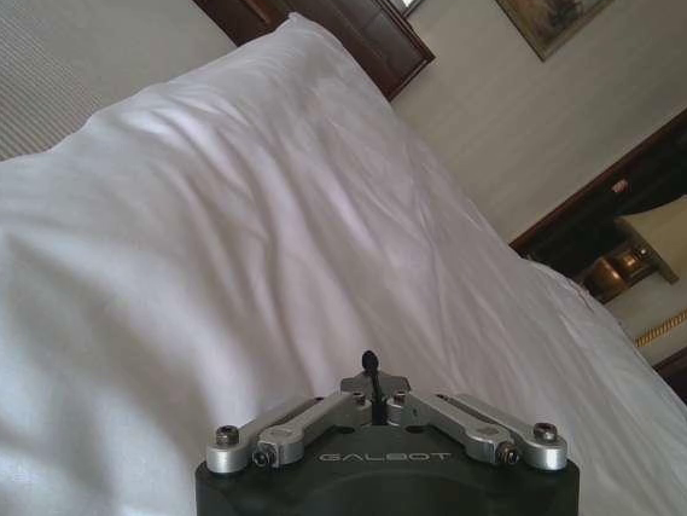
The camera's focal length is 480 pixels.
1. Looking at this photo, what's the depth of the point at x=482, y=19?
3.12 meters
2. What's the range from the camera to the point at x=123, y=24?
0.83 meters
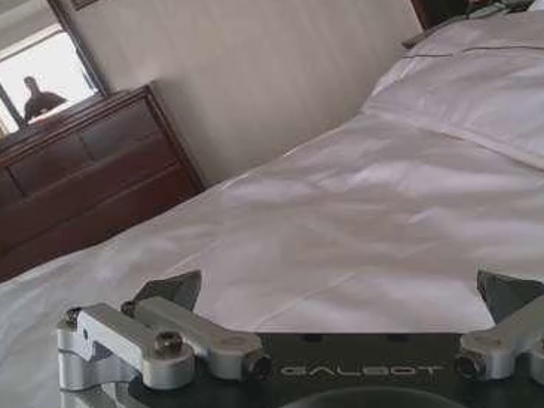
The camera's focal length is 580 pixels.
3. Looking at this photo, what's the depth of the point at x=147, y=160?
2.88 meters
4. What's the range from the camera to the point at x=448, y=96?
1.02 meters
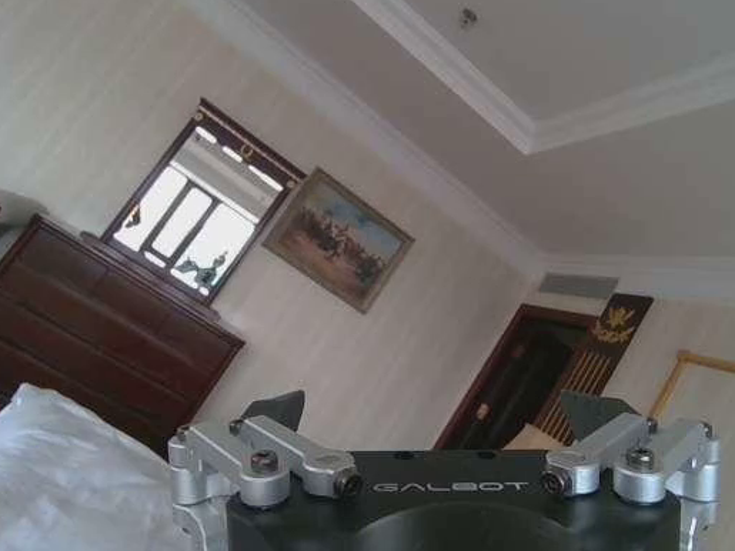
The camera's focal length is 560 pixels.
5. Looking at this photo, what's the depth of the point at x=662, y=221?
2.71 meters
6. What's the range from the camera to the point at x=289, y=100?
3.50 meters
